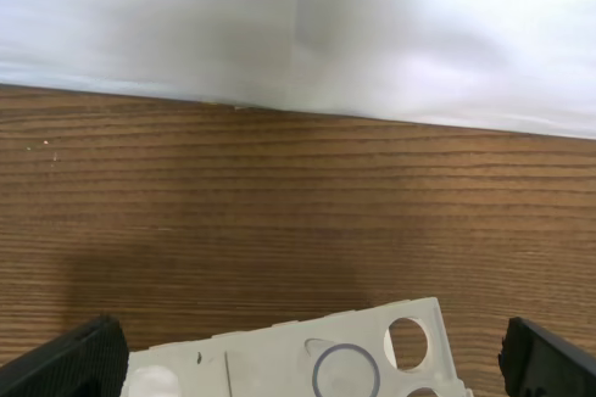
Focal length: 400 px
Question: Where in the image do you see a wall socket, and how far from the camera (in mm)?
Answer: No wall socket in view, so I can't say.

Question: How far forward until the jaws are level with the rack seen at column 290, row 384 (mm)?
Answer: roughly 19 millimeters

